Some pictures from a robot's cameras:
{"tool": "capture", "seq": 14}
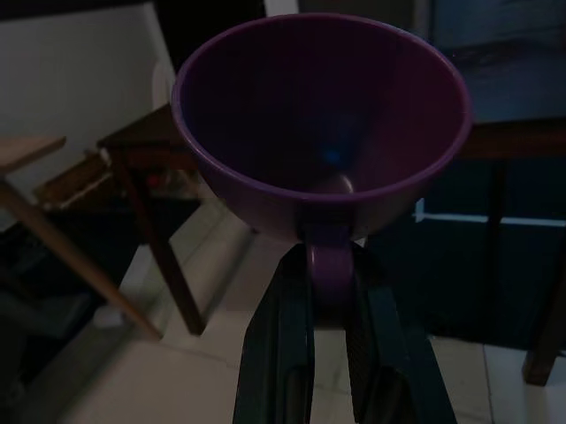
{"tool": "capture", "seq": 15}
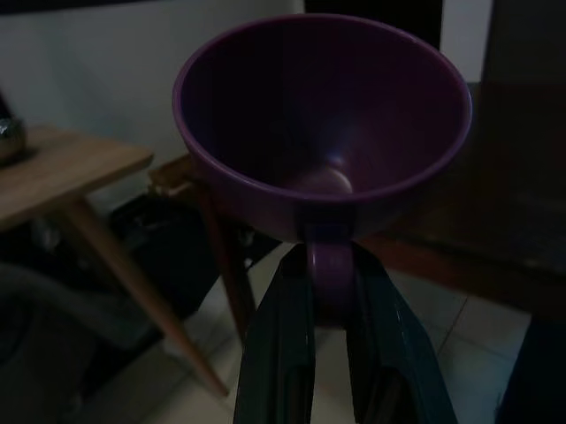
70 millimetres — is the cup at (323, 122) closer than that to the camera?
No
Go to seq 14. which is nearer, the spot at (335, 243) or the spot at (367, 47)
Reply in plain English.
The spot at (335, 243) is nearer the lens.
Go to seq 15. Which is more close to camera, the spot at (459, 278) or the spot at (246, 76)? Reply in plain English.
Pretty sure it's the spot at (246, 76).
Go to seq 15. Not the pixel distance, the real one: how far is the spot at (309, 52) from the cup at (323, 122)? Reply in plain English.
It's about 32 millimetres.
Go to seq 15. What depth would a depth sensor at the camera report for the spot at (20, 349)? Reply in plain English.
731 millimetres or so.
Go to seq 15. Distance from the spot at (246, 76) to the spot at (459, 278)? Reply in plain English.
I'd say 299 millimetres.
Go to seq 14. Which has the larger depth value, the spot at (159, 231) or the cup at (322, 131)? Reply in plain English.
The spot at (159, 231) is the more distant one.
